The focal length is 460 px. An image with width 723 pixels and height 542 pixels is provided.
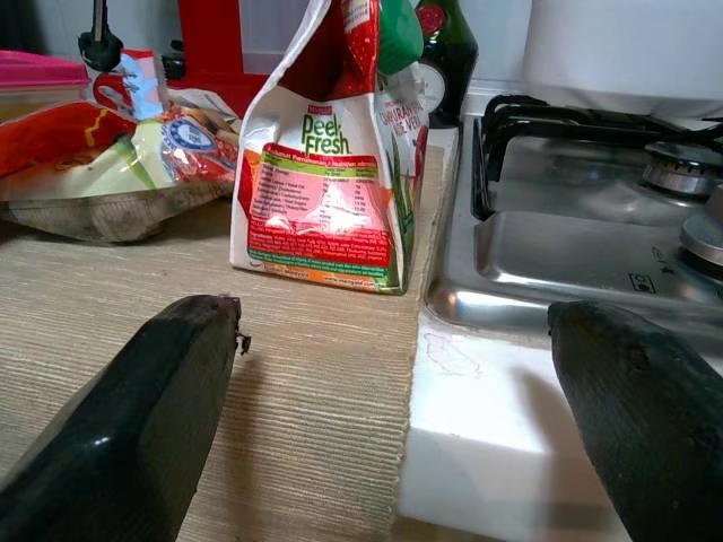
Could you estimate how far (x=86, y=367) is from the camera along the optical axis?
12.7 centimetres

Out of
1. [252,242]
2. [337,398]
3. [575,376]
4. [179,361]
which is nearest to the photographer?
[179,361]

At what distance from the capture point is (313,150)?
15.8 cm

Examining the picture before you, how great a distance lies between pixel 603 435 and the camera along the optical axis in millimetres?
80

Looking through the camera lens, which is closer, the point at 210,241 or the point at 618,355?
the point at 618,355

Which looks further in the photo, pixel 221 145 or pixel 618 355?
pixel 221 145

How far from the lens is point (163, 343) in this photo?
0.070m

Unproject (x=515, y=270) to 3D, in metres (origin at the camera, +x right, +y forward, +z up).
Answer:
(0.055, 0.162, 0.000)

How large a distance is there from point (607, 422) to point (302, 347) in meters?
0.082

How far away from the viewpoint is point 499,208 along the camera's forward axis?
0.801ft

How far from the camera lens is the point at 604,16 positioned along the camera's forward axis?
0.331 m

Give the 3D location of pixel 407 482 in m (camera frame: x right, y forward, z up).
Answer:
(0.012, 0.117, -0.055)

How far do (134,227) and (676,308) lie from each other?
197 mm

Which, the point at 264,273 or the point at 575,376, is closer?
the point at 575,376

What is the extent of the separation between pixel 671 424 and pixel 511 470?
0.186ft

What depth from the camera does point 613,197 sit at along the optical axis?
262mm

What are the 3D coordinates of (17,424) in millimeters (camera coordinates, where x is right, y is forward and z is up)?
(-95, 127, -43)

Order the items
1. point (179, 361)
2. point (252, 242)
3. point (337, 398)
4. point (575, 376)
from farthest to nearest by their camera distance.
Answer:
point (252, 242) > point (337, 398) > point (575, 376) > point (179, 361)

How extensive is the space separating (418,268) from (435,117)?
1.206 ft

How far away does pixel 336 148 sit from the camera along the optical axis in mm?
157

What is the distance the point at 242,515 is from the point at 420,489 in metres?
0.048

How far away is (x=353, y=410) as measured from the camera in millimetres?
116

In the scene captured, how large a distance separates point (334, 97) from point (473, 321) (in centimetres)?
8.8
